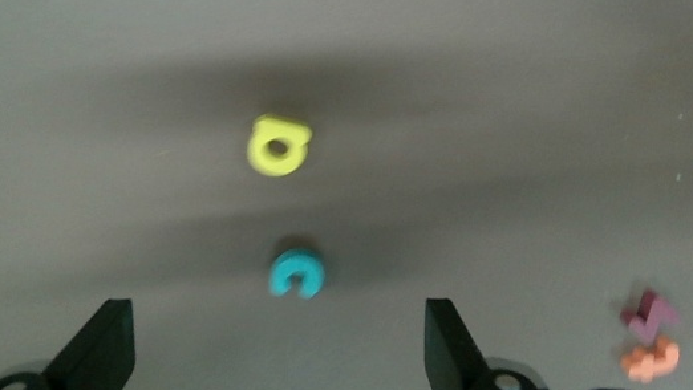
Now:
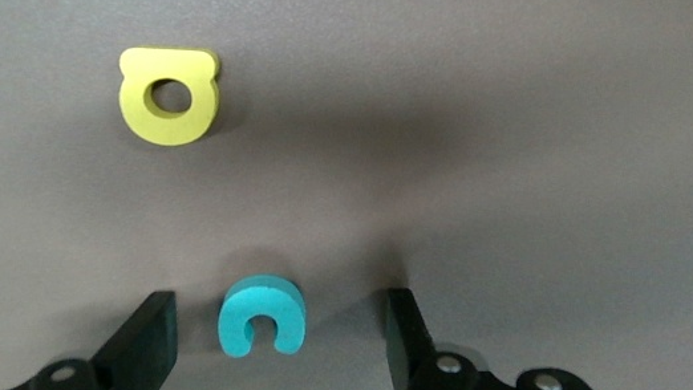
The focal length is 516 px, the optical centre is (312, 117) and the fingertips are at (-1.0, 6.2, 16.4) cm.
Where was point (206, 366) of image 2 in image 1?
[255, 299]
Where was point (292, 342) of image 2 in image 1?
[310, 292]
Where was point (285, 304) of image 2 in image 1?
[312, 270]
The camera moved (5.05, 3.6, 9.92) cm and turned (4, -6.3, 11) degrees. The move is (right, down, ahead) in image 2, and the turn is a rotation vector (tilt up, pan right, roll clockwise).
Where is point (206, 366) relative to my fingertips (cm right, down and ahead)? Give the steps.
Same point in image 1: (255, 299)
Lens distortion: small
Corrected for the turn = (255, 299) rotated by (-4, 6.3, -11) degrees = (351, 342)
Shift in x = 351 - 206 = 145 px
Pixels from centre = 351 - 312 = 39 px
Depth = (focal length * move right - pixels from centre * move ahead) / shift = (516 * 5.05 - 39 * 9.92) / 145 = (2605.8 - 386.88) / 145 = 2218.92 / 145 = 15.3 cm
Right of the camera = (x - centre x) * depth / focal length = (206 - 312) * 15.3 / 516 = -3.1 cm
Down from the camera = (y - centre y) * depth / focal length = (366 - 117) * 15.3 / 516 = 7.4 cm
From the fingertips = (right, down, depth) - fingertips = (-3.1, 7.4, 15.3) - (-1.0, 6.2, 16.4) = (-2.1, 1.2, -1.1) cm
Is that point where the fingertips would close? maybe
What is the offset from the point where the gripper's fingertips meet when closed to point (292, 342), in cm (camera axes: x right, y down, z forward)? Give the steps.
Same point in image 1: (310, 292)
Lens distortion: small
Corrected for the turn = (310, 292) rotated by (-4, 6.3, -11) degrees = (406, 326)
Shift in x = 406 - 292 = 114 px
Pixels from centre = 406 - 312 = 94 px
Depth = (focal length * move right - pixels from centre * move ahead) / shift = (516 * 5.05 - 94 * 9.92) / 114 = (2605.8 - 932.48) / 114 = 1673.32 / 114 = 14.7 cm
Right of the camera = (x - centre x) * depth / focal length = (292 - 312) * 14.7 / 516 = -0.6 cm
Down from the camera = (y - centre y) * depth / focal length = (342 - 117) * 14.7 / 516 = 6.4 cm
From the fingertips = (right, down, depth) - fingertips = (-0.6, 6.4, 14.7) - (-1.0, 6.2, 16.4) = (0.4, 0.2, -1.7) cm
Is that point where the fingertips would close? yes
